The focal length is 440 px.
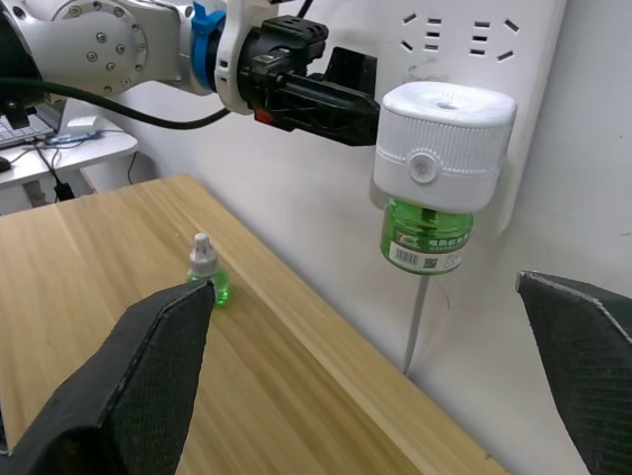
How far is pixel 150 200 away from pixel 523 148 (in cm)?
53.5

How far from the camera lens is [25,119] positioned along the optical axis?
244 mm

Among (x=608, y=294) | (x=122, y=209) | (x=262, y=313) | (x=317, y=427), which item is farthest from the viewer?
(x=122, y=209)

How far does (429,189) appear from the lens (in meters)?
0.20

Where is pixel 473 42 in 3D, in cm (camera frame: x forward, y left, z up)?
(21.6, -7.8, 9.7)

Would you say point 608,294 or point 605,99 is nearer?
point 608,294

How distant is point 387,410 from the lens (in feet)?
1.17

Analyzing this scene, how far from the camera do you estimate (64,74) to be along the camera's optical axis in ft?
0.78

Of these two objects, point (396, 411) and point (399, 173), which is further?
point (396, 411)

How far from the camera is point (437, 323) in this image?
37.3cm

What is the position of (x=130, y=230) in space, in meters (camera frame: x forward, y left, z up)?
(0.567, 0.236, 0.008)

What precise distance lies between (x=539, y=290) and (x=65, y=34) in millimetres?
252

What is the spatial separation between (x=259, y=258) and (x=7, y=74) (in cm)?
33.0

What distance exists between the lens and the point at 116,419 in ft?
0.19

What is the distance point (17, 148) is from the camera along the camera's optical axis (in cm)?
87.3

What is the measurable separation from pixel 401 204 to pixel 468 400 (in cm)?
23.6

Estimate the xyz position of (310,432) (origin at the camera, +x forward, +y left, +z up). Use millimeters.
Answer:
(337, 4, -152)

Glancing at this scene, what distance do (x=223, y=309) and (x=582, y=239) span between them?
330mm

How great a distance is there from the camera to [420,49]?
23.2cm

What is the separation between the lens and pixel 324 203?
46.3 cm

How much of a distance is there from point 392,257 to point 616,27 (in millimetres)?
151

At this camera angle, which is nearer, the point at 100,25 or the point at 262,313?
the point at 100,25

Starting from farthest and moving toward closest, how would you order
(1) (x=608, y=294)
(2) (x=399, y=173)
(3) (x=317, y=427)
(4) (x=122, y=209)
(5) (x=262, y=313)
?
1. (4) (x=122, y=209)
2. (5) (x=262, y=313)
3. (3) (x=317, y=427)
4. (2) (x=399, y=173)
5. (1) (x=608, y=294)
